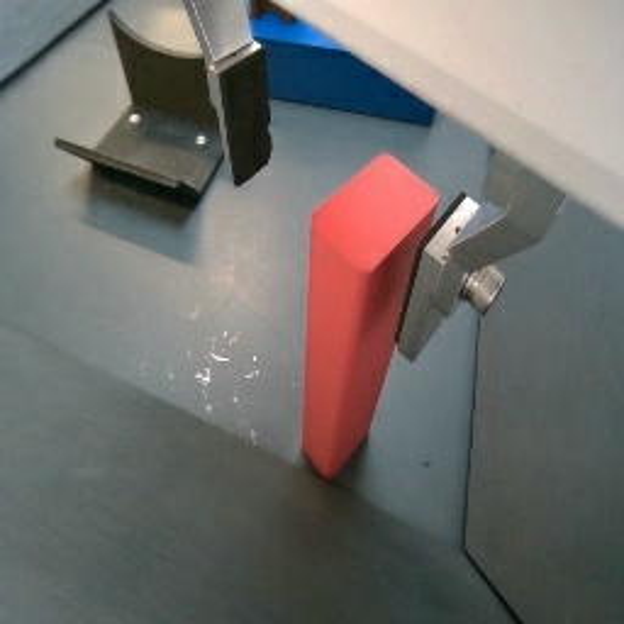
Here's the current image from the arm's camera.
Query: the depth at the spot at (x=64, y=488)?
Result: Around 6.4 inches
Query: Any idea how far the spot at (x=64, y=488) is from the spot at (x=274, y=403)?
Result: Around 5.1 inches
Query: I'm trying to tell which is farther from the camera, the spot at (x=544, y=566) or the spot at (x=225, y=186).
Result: The spot at (x=225, y=186)
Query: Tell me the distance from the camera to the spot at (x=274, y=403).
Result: Around 10.2 inches
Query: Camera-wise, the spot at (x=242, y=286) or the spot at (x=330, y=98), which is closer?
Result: The spot at (x=242, y=286)
